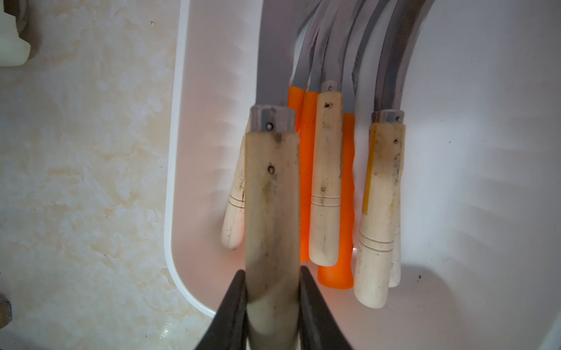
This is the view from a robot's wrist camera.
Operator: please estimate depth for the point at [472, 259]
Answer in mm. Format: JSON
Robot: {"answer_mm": 151}
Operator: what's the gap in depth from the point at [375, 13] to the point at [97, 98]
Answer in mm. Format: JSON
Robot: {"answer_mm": 95}
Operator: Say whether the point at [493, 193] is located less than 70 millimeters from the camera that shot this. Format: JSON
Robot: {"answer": false}
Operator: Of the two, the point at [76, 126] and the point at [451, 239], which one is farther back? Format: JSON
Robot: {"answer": "point at [76, 126]"}
